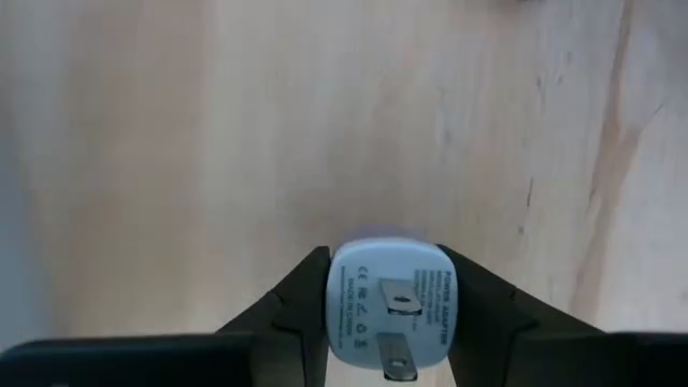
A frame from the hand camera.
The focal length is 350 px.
Under 32 centimeters from the camera, the spot at (x=635, y=269)? Write 1 for yes and 0 for no. 1
Give me the depth of the spot at (x=604, y=41). Roughly 12.3 centimeters
Say the depth of the spot at (x=466, y=345). Roughly 7.8 centimeters
Give me the range from the camera to the spot at (x=641, y=126). Roughly 12.6 centimeters
Work out how far the spot at (x=641, y=126) is from the spot at (x=466, y=345). Roughly 11.2 centimeters
Depth estimate for the spot at (x=62, y=156), please. Roughly 12.2 centimeters
please estimate depth for the spot at (x=221, y=123) Roughly 12.2 centimeters
